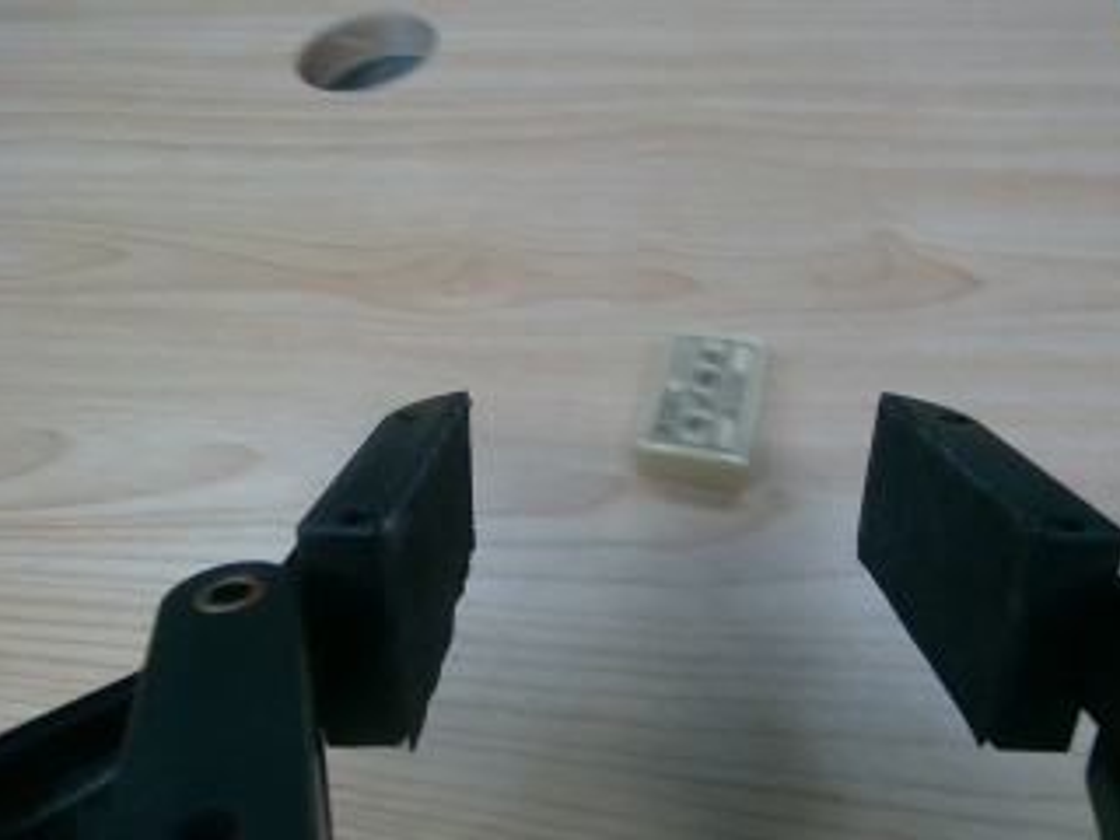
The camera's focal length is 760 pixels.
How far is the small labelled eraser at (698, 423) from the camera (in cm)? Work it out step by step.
True size ~ 3.3 cm
Edge pixels: (689, 482), (714, 334)
Size in the image = sqrt((714 - 689)**2 + (482 - 334)**2) = 150 px
Depth = focal length * true size / size in the image = 760 * 3.3 / 150 = 16.7 cm
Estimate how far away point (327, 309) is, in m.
0.20
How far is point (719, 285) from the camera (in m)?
0.19
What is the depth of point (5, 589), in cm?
16.0
